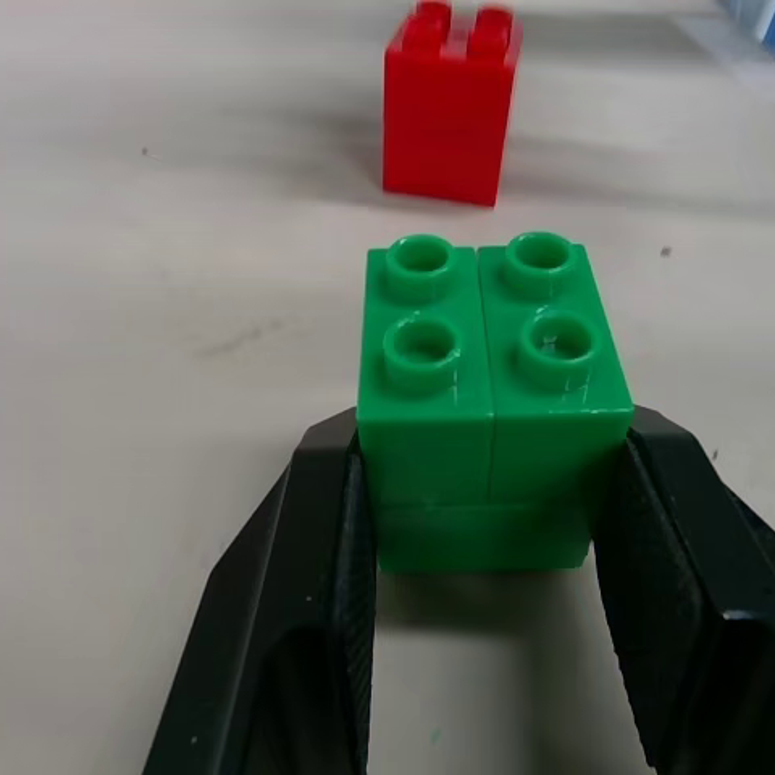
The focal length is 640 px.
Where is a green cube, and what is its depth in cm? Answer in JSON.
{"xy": [425, 386], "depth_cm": 7.6}
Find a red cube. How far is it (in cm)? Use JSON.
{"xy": [449, 68], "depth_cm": 15.6}
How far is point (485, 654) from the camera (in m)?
0.09
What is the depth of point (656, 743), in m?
0.07
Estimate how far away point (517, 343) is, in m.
0.08
